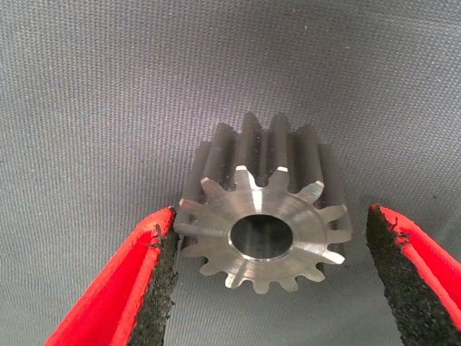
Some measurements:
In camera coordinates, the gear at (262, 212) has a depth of 3 inches.
